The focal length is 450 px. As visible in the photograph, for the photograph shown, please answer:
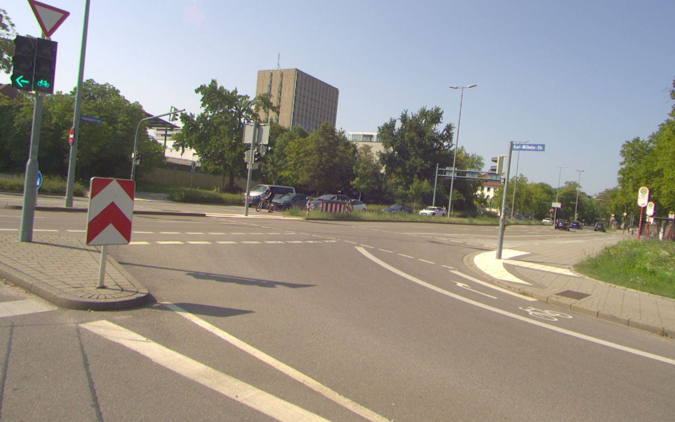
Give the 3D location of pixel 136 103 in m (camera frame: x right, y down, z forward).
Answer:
(-16.76, -8.64, 37.91)

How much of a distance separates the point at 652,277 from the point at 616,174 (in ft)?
180

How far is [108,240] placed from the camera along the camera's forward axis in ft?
17.6

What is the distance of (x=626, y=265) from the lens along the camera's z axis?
12938 millimetres

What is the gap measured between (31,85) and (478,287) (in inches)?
347

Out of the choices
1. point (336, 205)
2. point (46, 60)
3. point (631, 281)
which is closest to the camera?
point (46, 60)

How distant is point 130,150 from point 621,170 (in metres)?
58.3

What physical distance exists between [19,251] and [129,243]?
2.51m

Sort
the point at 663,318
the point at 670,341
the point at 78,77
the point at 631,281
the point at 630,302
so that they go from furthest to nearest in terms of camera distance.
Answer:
the point at 78,77, the point at 631,281, the point at 630,302, the point at 663,318, the point at 670,341

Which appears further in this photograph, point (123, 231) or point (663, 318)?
point (663, 318)

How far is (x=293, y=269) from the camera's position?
29.0ft

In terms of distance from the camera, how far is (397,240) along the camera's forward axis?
52.1 ft

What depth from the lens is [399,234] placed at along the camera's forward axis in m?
18.8

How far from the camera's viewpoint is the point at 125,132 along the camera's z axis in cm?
3564

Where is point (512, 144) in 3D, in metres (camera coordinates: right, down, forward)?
(5.36, -1.98, 13.36)

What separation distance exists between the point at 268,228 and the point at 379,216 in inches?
551

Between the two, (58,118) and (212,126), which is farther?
(212,126)

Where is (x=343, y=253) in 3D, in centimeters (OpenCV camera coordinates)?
(16, 106, 1170)

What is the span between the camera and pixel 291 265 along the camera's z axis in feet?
30.3

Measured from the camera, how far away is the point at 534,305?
27.3ft

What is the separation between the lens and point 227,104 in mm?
51531

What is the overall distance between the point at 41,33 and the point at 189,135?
41227 mm
